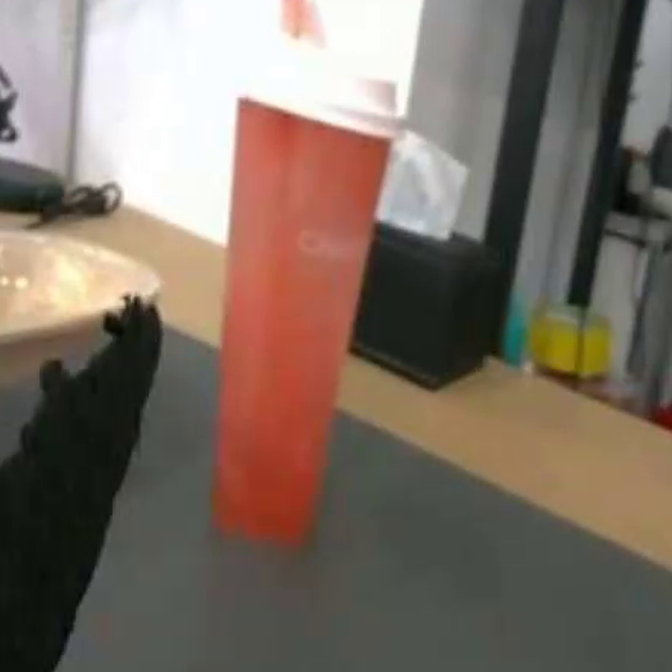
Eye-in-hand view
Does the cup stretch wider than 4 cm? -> yes
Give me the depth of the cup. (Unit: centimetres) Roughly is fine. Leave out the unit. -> 34
